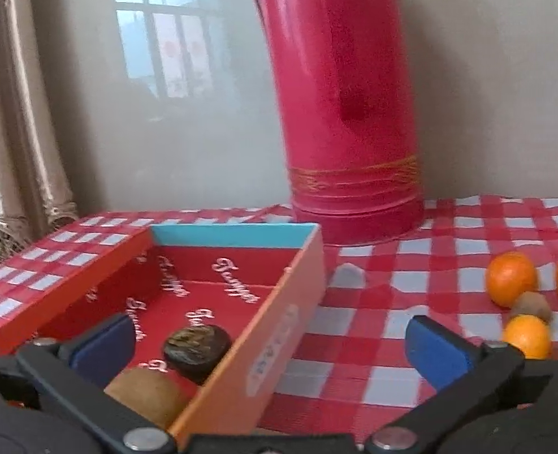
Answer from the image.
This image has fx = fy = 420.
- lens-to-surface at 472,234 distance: 38.4cm
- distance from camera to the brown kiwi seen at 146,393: 19.0cm
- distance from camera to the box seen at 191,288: 37.4cm
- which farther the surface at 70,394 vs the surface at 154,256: The surface at 154,256
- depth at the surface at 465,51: 43.9cm
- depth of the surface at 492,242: 36.1cm
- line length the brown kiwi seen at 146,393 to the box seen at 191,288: 18.6cm
